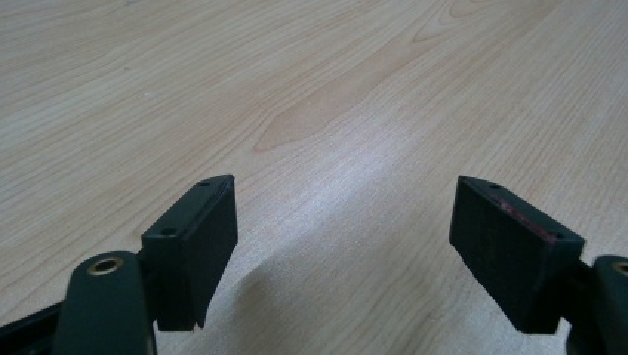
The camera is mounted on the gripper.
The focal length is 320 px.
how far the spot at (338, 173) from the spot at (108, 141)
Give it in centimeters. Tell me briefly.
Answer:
Around 12.6 cm.
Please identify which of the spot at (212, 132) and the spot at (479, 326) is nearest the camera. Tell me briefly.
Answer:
Should be the spot at (479, 326).
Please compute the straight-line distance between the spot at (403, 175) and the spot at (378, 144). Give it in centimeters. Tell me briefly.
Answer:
About 2.3 cm.
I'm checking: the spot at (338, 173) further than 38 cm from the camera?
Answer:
No.
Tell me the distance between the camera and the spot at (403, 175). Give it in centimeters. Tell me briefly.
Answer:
16.3 cm, roughly.
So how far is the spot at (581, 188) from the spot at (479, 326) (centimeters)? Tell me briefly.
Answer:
Roughly 9.6 cm in a straight line.
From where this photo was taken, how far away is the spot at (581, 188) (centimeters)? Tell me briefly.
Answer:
16.0 cm or so.
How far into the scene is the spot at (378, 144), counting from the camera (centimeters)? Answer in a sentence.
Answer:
It's roughly 17.5 cm from the lens.
